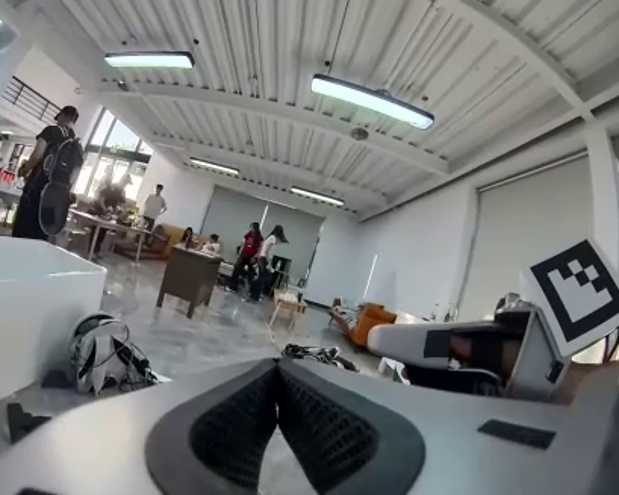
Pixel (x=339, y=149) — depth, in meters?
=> 3.537
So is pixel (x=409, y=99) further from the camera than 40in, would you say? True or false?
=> true
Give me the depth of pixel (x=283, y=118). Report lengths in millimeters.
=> 2700
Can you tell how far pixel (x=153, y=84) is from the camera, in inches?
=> 96.1
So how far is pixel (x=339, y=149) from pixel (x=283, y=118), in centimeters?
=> 116.3
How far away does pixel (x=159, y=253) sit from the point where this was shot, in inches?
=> 170.1
